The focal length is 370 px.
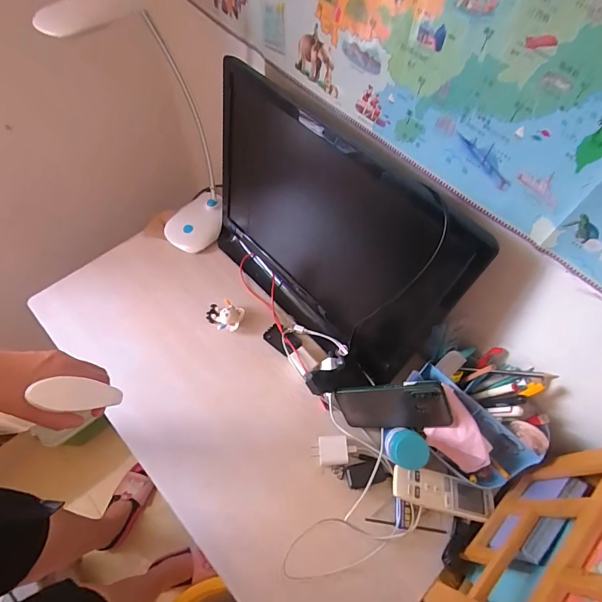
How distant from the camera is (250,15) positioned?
469mm

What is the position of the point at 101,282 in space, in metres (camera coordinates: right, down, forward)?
(-0.372, -0.034, 0.705)

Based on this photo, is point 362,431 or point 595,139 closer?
point 595,139

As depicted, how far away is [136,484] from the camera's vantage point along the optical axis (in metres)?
1.12

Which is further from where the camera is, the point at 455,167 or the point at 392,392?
the point at 392,392

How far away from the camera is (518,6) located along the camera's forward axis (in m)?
0.28

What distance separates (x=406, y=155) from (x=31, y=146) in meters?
0.67

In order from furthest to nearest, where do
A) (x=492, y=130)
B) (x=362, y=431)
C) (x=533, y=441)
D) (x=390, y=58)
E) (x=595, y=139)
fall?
1. (x=362, y=431)
2. (x=533, y=441)
3. (x=390, y=58)
4. (x=492, y=130)
5. (x=595, y=139)

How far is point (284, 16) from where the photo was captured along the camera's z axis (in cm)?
43.0

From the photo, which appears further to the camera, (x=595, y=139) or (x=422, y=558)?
(x=422, y=558)

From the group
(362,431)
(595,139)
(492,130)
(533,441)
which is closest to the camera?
(595,139)

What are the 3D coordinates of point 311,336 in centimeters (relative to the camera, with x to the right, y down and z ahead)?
(2.0, 6.5, 66.4)

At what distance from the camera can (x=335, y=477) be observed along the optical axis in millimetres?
559

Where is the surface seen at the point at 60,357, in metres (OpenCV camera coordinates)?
(-0.255, 0.061, 0.401)

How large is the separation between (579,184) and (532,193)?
40mm

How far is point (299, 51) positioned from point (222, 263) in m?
0.40

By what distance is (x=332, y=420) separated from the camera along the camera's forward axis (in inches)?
23.38

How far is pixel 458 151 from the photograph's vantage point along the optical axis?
0.38m

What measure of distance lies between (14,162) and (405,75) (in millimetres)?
710

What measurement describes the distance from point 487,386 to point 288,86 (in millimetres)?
504

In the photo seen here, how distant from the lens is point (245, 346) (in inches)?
26.07

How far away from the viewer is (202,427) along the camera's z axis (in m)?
0.60

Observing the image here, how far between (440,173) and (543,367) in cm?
28.6
